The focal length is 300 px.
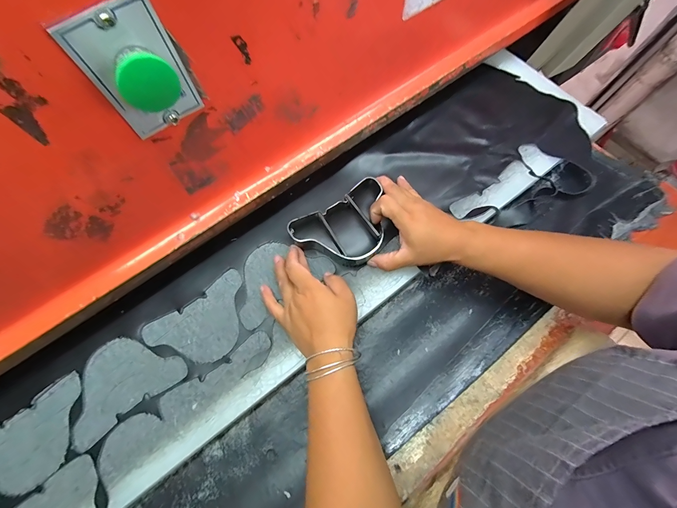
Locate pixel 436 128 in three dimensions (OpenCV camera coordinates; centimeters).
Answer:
(16.0, -20.5, 49.6)

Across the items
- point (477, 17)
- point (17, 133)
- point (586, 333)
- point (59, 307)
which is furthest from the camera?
point (477, 17)

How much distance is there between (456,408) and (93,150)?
1.507ft

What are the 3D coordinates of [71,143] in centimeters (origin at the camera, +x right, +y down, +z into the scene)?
(-20.1, -8.3, 22.7)

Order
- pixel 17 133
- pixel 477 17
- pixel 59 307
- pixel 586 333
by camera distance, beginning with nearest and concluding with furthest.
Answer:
pixel 17 133 → pixel 59 307 → pixel 586 333 → pixel 477 17

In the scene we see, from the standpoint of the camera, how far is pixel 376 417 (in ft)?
1.232

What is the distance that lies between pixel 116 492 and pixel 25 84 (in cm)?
39.9

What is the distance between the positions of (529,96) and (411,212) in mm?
367

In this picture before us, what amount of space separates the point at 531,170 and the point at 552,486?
44.5cm

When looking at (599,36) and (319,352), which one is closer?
(319,352)

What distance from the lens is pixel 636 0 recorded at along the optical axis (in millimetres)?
534

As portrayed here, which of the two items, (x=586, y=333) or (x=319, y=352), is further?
(x=586, y=333)

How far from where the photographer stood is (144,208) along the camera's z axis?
0.341 meters

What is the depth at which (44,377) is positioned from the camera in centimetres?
37.8

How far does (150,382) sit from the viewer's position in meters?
0.372

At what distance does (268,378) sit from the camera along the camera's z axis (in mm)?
371

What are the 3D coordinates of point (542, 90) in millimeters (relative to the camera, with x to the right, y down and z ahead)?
(360, -289, 535)

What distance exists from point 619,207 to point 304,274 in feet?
1.642

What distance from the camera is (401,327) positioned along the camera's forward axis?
0.423 m

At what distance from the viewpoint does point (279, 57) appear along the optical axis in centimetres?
28.5

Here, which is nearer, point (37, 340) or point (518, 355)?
point (37, 340)

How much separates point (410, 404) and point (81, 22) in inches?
17.83

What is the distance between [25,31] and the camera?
0.170 metres
